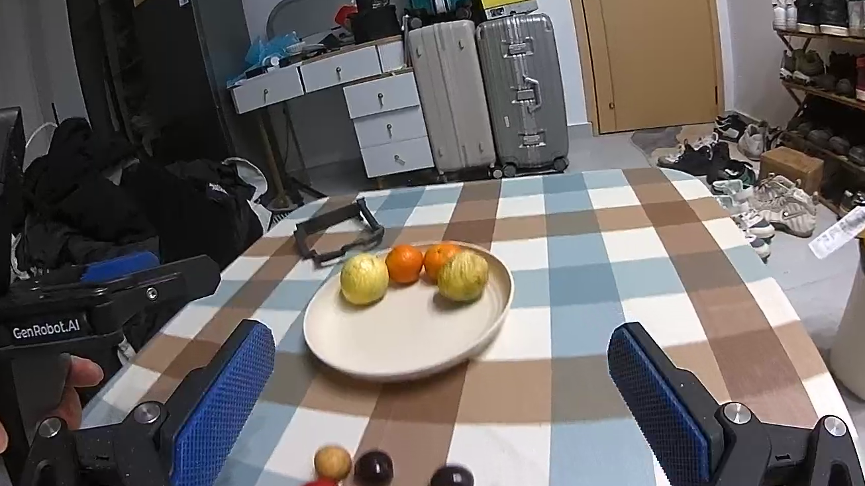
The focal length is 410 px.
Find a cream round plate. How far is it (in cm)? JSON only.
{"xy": [413, 334], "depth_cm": 34.8}
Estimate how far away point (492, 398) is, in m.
0.268
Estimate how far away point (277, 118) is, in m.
2.192
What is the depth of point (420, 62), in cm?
172.3
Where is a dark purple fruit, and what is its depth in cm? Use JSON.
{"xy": [450, 484], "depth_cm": 19.3}
